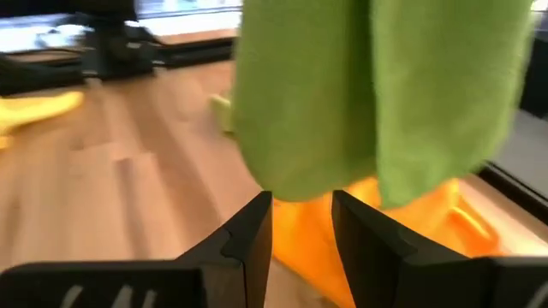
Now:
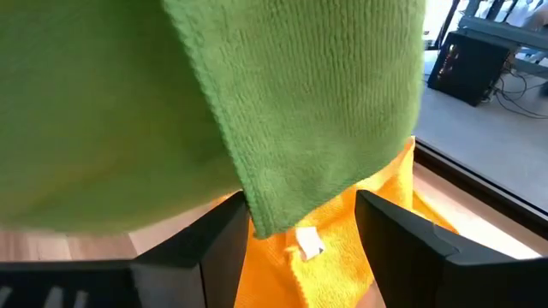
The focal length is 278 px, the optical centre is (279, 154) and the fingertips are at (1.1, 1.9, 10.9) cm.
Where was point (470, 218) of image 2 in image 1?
[513, 225]
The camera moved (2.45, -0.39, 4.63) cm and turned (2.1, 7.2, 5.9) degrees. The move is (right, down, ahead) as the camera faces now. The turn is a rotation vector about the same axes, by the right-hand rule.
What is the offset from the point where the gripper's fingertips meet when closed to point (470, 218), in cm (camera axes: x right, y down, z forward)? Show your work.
In image 1: (513, 225)
Lens distortion: small, but there's too little parallax to triangulate reliably
Depth ≈ 28.9 cm
Right of the camera ≈ 20.1 cm
Down from the camera ≈ 6.7 cm
From the fingertips = (right, down, depth) − fingertips = (20.1, 6.7, 28.9) − (1.1, 1.9, 10.9) = (19.0, 4.8, 18.0) cm
Between the fingers? no
